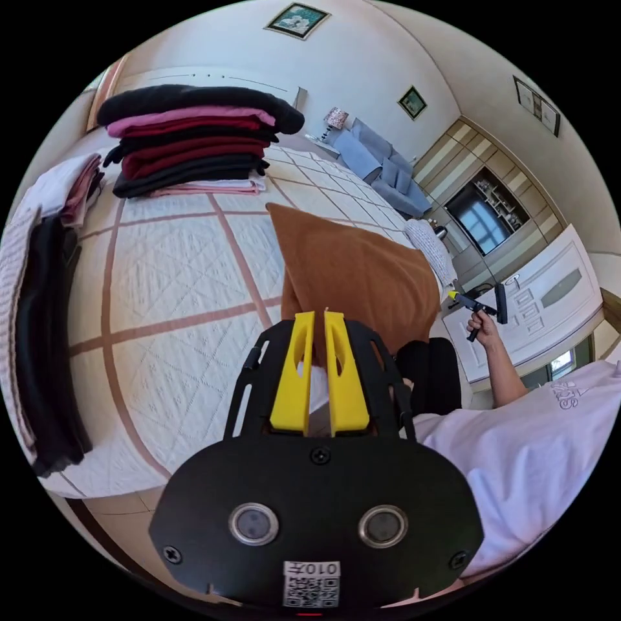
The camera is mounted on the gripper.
Q1. Out of the spot at pixel [293, 255] and the spot at pixel [458, 320], which is closer in?
A1. spot at pixel [293, 255]

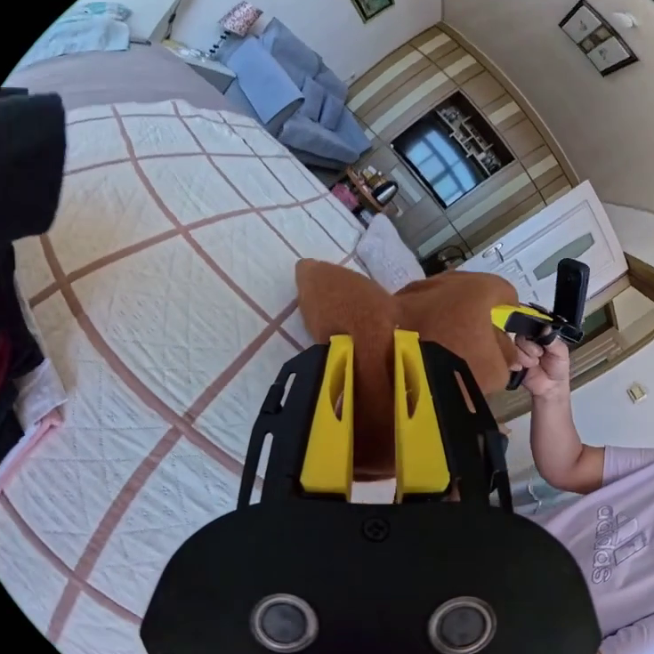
Q2. Out of the spot at pixel [173, 472] and the spot at pixel [197, 405], which is closer in?
A2. spot at pixel [173, 472]

